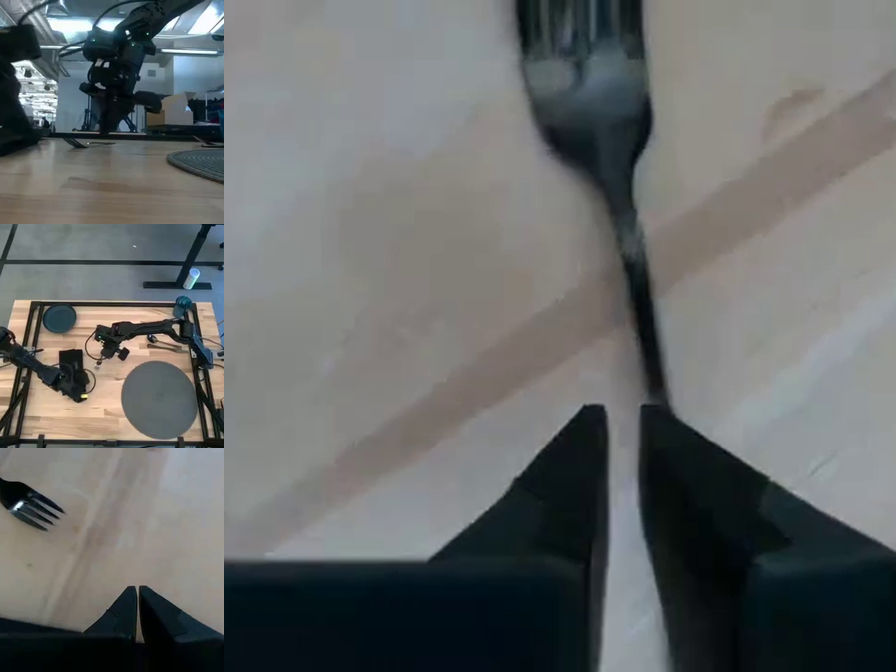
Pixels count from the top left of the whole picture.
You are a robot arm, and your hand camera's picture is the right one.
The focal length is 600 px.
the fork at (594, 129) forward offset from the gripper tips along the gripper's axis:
4 cm
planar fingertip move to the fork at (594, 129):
Left 0 cm, then up 5 cm
